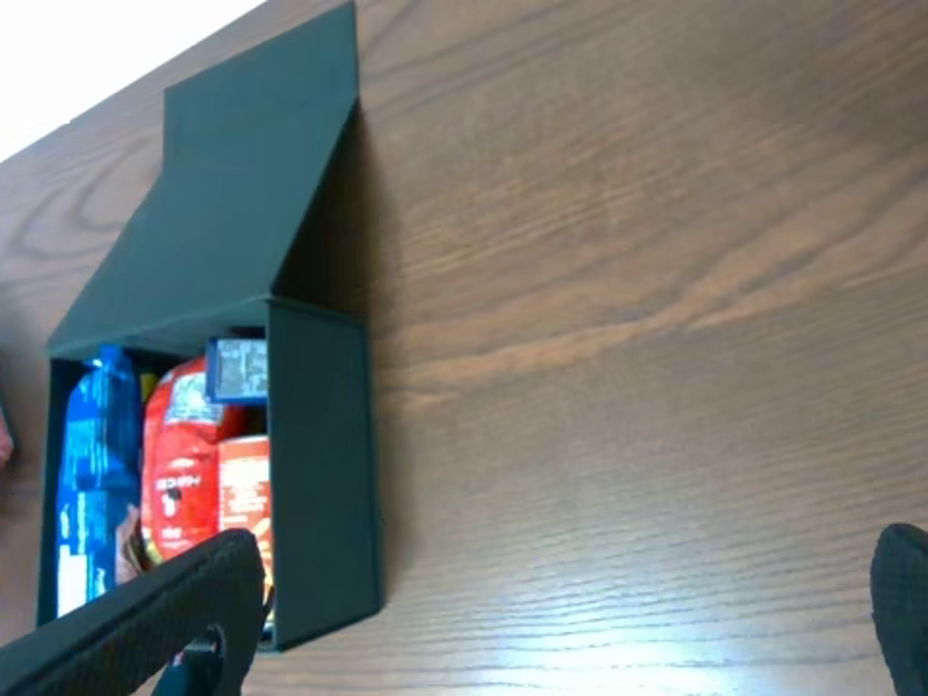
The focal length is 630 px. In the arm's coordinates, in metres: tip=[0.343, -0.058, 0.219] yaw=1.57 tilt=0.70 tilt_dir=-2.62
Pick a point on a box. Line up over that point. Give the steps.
Box: pixel (219, 269)
Spot straight below the gripper: (744, 492)
Error right in the image ≈ -0.287 m
Error up in the image ≈ 0.123 m
Image right, in the arm's axes = (cos(yaw), sin(yaw)) = (cos(1.57), sin(1.57)) = (0.001, 1.000)
Image up, in the arm's axes = (-sin(yaw), cos(yaw)) = (-1.000, 0.001)
Move = error right * image right + error up * image up = -0.287 * (0.001, 1.000) + 0.123 * (-1.000, 0.001) = (-0.123, -0.287) m
Target = tip + move = (0.343, -0.058) + (-0.123, -0.287) = (0.220, -0.345) m
Length of the move = sqrt((-0.123)^2 + (-0.287)^2) = 0.312 m
Already lined up (within 0.02 m)? 0.312 >= 0.02, so no
